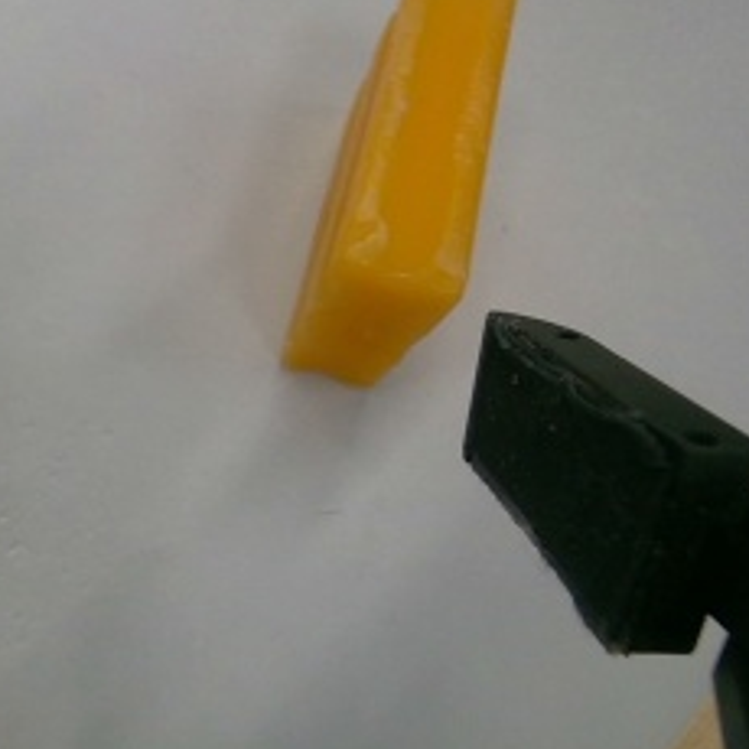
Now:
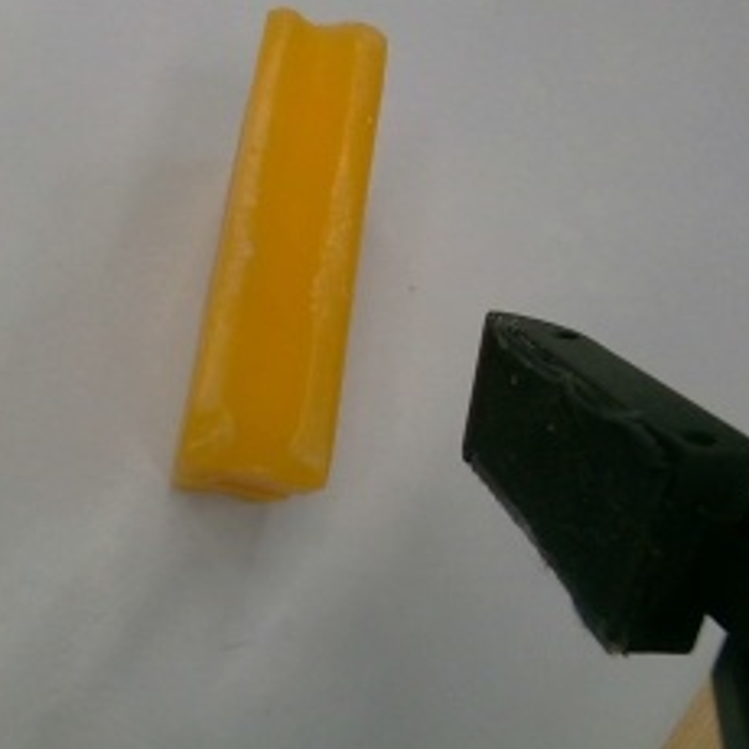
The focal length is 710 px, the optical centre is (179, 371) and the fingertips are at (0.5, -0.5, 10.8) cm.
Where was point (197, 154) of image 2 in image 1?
[317, 99]
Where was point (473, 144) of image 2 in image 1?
[563, 121]
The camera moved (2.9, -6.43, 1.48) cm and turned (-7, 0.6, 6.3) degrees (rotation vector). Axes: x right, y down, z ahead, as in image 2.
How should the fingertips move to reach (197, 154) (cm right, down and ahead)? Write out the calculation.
In image 1: (317, 99)
Lens distortion: small
Corrected for the turn = (317, 99) rotated by (7, -0.6, -6.3) degrees = (280, -19)
Parallax in y = -19 - 154 = -173 px
Pixels from centre = -19 - 371 = -390 px
Depth = (focal length * move down - pixels from centre * move ahead) / parallax = (710 * (-6.43) - (-390) * 1.48) / (-173) = (-4565.3 - (-577.2)) / (-173) = -3988.1 / (-173) = 23.1 cm
Right of the camera = (x - centre x) * depth / focal length = (197 - 179) * 23.1 / 710 = 0.6 cm
Down from the camera = (y - centre y) * depth / focal length = (154 - 371) * 23.1 / 710 = -7.1 cm
Offset = (right, down, depth) - fingertips = (0.6, -7.1, 23.1) - (0.5, -0.5, 10.8) = (0.1, -6.6, 12.3) cm
Would the fingertips close on that exact spot? no
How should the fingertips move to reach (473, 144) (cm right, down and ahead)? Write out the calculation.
In image 1: (563, 121)
Lens distortion: small
Corrected for the turn = (563, 121) rotated by (7, -0.6, -6.3) degrees = (539, -23)
Parallax in y = -23 - 144 = -167 px
Pixels from centre = -23 - 371 = -394 px
Depth = (focal length * move down - pixels from centre * move ahead) / parallax = (710 * (-6.43) - (-394) * 1.48) / (-167) = (-4565.3 - (-583.12)) / (-167) = -3982.18 / (-167) = 23.8 cm
Right of the camera = (x - centre x) * depth / focal length = (473 - 179) * 23.8 / 710 = 9.9 cm
Down from the camera = (y - centre y) * depth / focal length = (144 - 371) * 23.8 / 710 = -7.6 cm
Offset = (right, down, depth) - fingertips = (9.9, -7.6, 23.8) - (0.5, -0.5, 10.8) = (9.4, -7.1, 13.0) cm
Would the fingertips close on that exact spot? no
